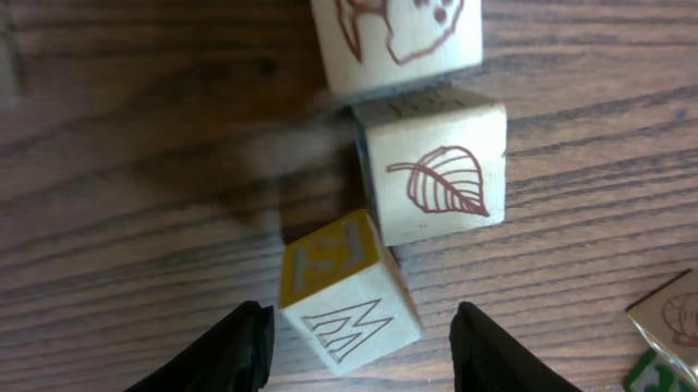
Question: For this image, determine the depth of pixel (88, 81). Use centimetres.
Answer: approx. 9 cm

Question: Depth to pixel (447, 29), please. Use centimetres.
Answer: approx. 7 cm

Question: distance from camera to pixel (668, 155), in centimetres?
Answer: approx. 12 cm

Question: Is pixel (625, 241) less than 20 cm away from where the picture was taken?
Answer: yes

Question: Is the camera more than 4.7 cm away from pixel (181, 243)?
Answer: yes

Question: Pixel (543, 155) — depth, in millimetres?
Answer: approx. 112 mm

